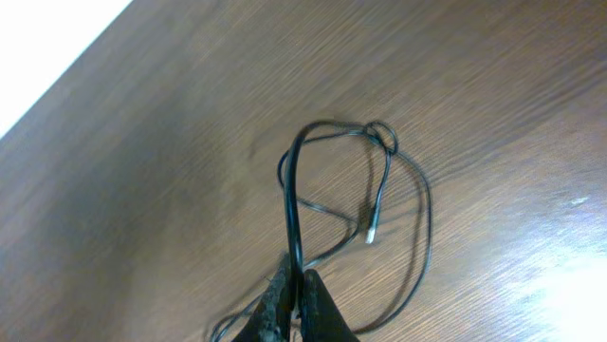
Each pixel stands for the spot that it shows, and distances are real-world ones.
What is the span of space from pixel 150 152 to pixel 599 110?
0.435 meters

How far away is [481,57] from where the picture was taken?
273 millimetres

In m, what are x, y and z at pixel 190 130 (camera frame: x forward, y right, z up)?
(0.351, -0.126, 0.045)

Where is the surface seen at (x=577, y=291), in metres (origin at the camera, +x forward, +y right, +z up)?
(0.236, 0.213, -0.093)

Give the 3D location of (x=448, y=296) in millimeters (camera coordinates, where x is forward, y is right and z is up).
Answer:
(260, 125, -107)

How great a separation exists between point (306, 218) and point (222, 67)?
0.638ft

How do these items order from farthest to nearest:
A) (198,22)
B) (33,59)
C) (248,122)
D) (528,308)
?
(33,59), (198,22), (248,122), (528,308)

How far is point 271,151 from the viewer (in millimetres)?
320

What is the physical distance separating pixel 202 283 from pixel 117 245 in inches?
4.87

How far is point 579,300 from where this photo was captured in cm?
23.4

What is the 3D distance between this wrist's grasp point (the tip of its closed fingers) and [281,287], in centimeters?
1.9

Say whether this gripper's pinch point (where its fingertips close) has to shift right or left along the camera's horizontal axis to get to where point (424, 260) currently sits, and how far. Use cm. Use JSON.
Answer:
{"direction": "right", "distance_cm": 10.8}

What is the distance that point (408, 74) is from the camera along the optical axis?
0.950ft

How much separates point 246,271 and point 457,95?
262 millimetres

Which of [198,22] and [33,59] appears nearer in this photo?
[198,22]

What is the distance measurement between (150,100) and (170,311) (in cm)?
24.5

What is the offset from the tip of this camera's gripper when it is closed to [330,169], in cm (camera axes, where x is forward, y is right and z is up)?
(20.5, 2.9, 3.5)

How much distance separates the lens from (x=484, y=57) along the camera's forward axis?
10.73 inches

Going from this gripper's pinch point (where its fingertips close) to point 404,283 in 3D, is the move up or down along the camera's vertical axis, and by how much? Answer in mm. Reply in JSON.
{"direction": "down", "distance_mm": 65}

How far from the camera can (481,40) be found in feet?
0.901

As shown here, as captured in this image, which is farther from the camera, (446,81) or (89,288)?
(89,288)

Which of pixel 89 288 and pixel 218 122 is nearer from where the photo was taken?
pixel 218 122

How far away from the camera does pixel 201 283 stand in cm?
32.5

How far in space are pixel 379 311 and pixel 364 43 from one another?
0.831ft

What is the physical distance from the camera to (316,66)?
0.316 m

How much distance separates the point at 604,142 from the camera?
24.1 cm

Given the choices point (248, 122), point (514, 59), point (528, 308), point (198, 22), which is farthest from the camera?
point (198, 22)
